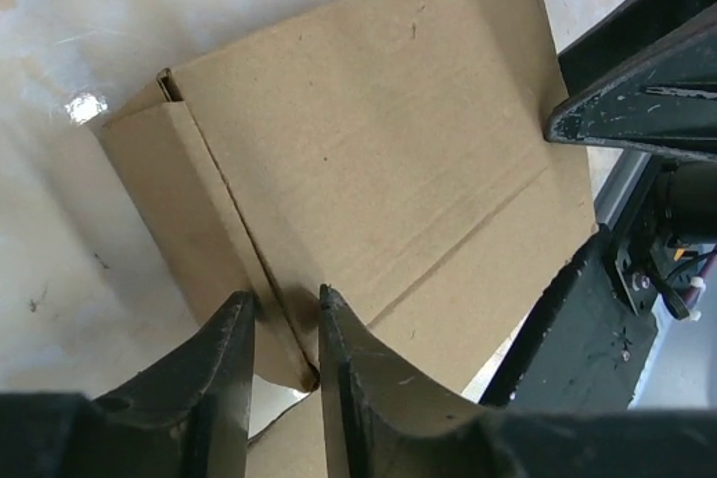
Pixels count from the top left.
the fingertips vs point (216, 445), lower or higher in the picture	higher
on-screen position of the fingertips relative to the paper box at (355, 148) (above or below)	below
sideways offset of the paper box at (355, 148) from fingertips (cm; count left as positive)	-2.1
